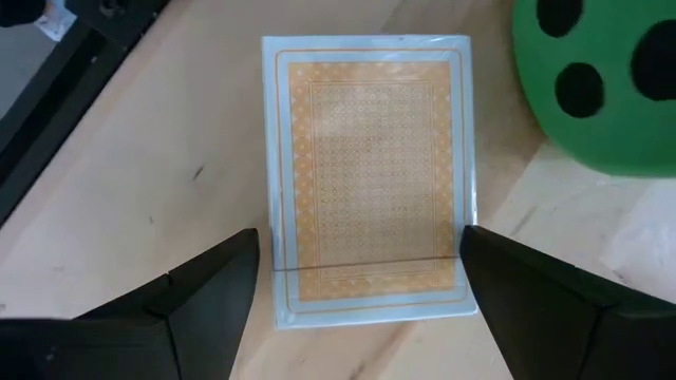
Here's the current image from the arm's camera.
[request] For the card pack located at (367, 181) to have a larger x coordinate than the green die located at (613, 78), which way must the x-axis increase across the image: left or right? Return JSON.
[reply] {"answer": "left"}
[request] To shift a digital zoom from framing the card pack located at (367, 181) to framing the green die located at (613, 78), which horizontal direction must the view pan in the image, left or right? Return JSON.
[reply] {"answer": "right"}
